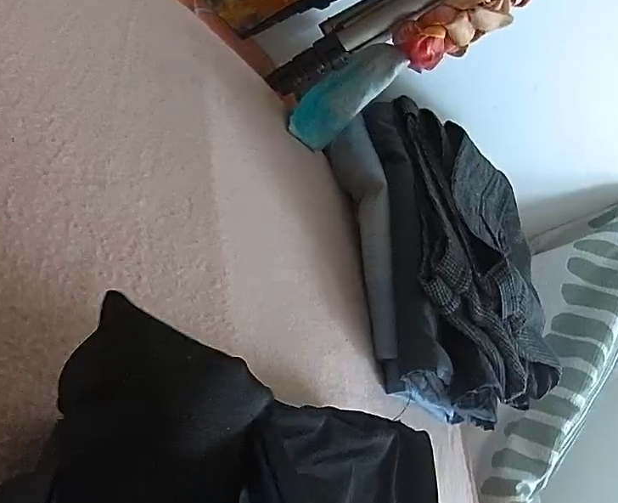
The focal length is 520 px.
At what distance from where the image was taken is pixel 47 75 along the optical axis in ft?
0.544

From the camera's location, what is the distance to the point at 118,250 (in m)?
0.166

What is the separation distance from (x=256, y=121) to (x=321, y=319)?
13.5 centimetres

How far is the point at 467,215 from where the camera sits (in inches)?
17.40

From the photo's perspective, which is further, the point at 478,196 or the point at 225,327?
the point at 478,196

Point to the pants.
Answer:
(171, 415)

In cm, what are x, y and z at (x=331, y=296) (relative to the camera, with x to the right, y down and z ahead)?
(1.5, 2.9, 33.3)

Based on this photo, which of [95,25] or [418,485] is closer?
[95,25]

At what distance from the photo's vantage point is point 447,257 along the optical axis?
0.363 metres

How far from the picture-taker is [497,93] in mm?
558

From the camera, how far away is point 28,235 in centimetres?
13.2

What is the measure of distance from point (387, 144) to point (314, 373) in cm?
25.6

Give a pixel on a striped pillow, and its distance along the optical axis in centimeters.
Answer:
(579,347), 71.8 centimeters

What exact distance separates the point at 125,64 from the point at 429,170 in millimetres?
289

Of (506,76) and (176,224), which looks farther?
(506,76)

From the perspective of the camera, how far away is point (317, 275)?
322mm

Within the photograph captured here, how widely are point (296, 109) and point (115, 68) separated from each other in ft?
0.683

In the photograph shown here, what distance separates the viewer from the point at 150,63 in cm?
23.8

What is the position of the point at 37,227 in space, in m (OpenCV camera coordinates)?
(-0.078, -0.008, 0.137)
